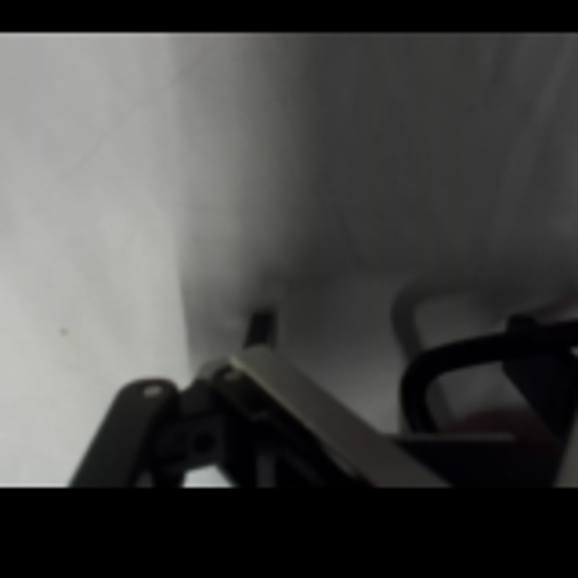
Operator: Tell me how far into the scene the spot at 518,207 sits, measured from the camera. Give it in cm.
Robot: 13.5
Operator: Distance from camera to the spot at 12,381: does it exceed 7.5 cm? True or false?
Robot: True.
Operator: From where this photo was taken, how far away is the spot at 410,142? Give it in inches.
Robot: 5.1
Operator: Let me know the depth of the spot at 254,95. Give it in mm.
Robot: 127
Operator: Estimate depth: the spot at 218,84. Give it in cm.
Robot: 12.7
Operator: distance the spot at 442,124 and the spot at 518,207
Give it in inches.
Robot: 1.4
